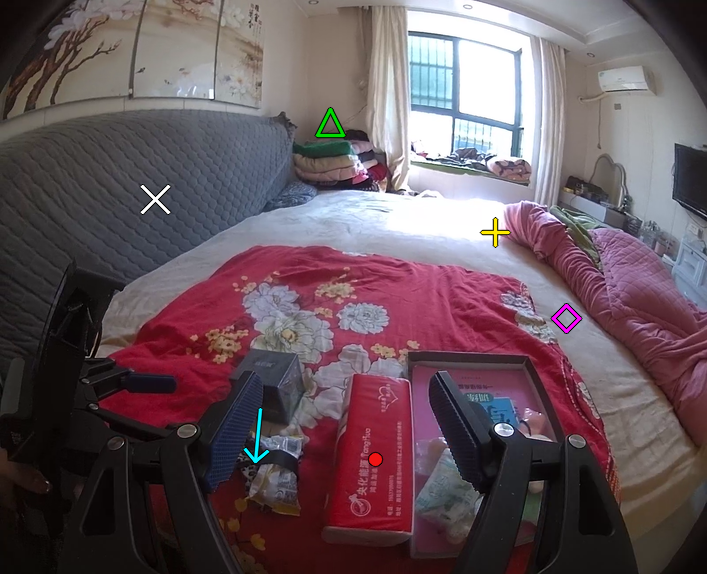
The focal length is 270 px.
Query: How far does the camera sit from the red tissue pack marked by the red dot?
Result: approx. 0.212 metres
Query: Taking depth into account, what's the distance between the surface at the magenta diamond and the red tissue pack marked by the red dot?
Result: approx. 0.653 metres
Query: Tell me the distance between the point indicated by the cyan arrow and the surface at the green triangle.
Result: approx. 3.009 metres
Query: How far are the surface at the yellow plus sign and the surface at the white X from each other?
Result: approx. 1.410 metres
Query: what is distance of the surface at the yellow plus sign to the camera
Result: approx. 1.126 metres
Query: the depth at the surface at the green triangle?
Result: approx. 2.428 metres
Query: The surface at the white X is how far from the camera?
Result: approx. 0.710 metres
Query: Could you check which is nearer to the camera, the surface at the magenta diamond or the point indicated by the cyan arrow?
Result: the point indicated by the cyan arrow
